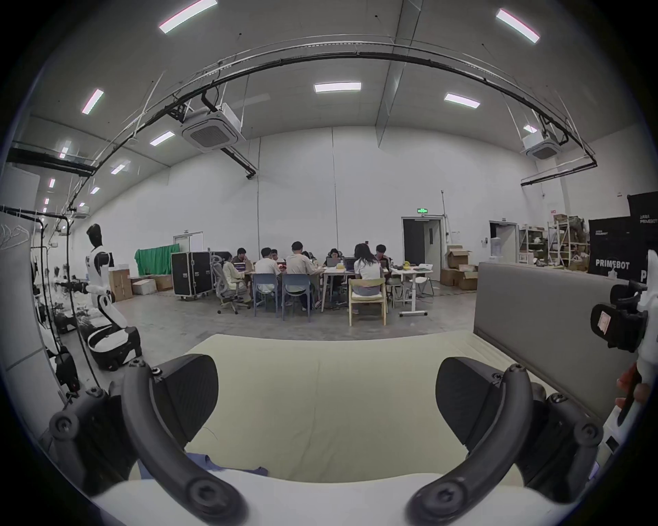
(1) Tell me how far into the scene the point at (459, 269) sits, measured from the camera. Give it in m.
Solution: It's roughly 4.810 m from the lens.
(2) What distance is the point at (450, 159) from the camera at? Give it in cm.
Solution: The depth is 554.8 cm.
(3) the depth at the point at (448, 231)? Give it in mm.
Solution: The point at (448, 231) sits about 5764 mm away.
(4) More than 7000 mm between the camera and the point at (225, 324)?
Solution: No.
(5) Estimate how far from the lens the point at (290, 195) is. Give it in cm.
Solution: 599.6 cm.
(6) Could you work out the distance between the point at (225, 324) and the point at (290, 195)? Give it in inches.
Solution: Estimated: 178.0 in.
